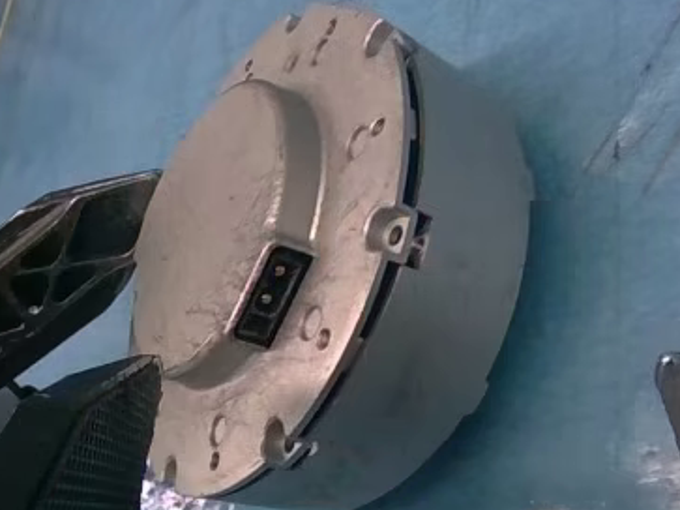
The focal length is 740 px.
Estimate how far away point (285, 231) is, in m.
0.116
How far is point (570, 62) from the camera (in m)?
0.148
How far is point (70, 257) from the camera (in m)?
0.157
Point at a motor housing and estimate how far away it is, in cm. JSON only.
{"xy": [465, 280], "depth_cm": 11.7}
